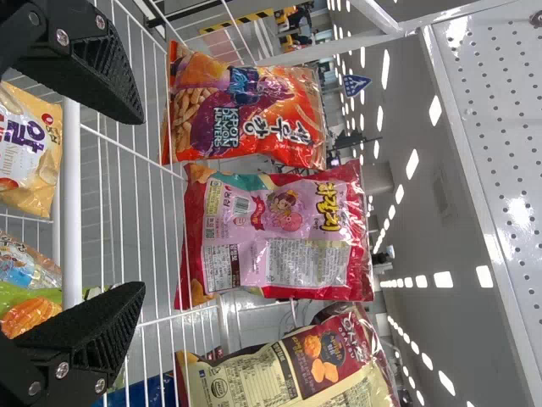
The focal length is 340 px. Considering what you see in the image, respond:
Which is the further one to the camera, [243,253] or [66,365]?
[243,253]

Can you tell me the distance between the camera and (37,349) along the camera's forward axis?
0.275 ft

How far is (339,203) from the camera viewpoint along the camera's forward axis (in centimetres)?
40.4

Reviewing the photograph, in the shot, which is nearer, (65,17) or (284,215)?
(65,17)

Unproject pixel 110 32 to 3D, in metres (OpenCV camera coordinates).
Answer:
(-0.063, -0.065, 0.127)

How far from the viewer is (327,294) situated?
40.4 cm

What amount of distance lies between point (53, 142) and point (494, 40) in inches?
25.00

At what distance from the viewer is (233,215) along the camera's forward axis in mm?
386

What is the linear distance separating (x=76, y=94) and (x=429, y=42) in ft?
1.564

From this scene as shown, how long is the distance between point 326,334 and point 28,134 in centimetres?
46.8

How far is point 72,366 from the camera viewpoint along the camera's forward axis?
82mm

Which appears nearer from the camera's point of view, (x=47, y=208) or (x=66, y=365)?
(x=66, y=365)

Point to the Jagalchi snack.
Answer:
(279, 233)

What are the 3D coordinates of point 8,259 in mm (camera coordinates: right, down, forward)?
(-315, 69, 391)

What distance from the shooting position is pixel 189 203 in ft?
1.313

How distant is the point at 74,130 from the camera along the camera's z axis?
0.249 m

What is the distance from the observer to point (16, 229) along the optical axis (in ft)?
1.652

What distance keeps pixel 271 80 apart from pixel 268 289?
0.270m
